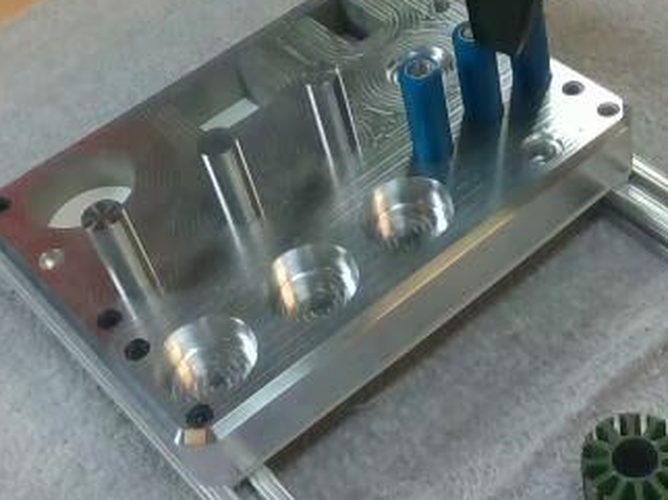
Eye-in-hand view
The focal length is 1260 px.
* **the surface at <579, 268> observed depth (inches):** 21.7
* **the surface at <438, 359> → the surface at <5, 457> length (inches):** 7.3
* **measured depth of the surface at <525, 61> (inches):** 21.0
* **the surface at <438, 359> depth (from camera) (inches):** 21.0
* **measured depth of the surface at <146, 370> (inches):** 19.4
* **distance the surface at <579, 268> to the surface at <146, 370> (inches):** 7.6
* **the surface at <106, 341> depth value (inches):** 19.9
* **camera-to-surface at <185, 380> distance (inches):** 19.2
